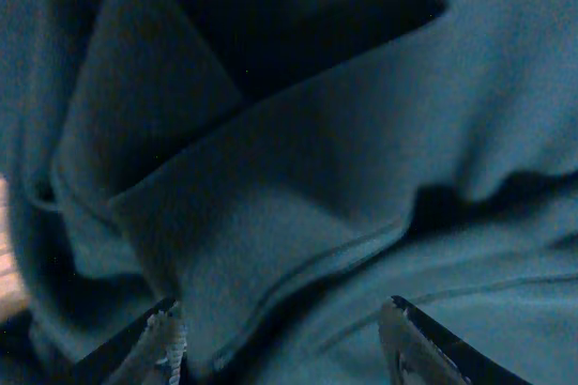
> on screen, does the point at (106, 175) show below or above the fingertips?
Above.
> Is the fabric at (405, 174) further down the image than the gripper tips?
No.
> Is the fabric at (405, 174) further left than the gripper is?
No.
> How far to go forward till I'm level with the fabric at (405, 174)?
5.6 cm.
